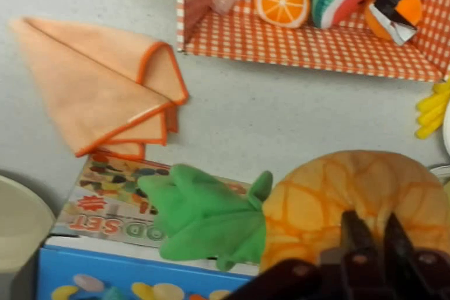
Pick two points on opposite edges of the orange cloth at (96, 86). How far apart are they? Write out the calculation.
Actual size ≈ 13.6 cm
Edge pixels: (89, 152), (103, 26)
Size in the image = √((103 − 89)² + (152 − 26)²) = 127 px
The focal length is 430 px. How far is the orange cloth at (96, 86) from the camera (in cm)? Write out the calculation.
Distance from the camera = focal length × actual size ÷ size in the image = 430 × 13.6 ÷ 127 = 46.0 cm
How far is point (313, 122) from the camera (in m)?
0.536
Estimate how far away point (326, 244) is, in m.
0.163
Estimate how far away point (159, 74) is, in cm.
47.0
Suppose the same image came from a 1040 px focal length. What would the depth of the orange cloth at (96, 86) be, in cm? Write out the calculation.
Distance from the camera = focal length × actual size ÷ size in the image = 1040 × 13.6 ÷ 127 = 111.4 cm
